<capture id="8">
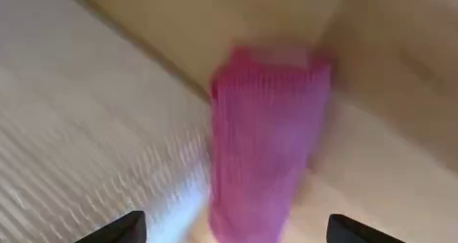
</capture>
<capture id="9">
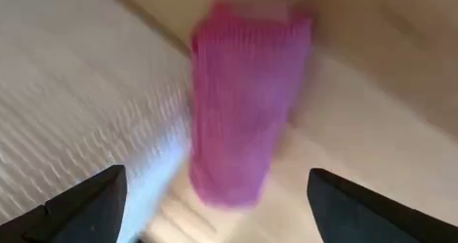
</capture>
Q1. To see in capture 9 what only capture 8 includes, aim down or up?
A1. Up

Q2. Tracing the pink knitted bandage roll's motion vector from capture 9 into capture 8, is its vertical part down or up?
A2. Down

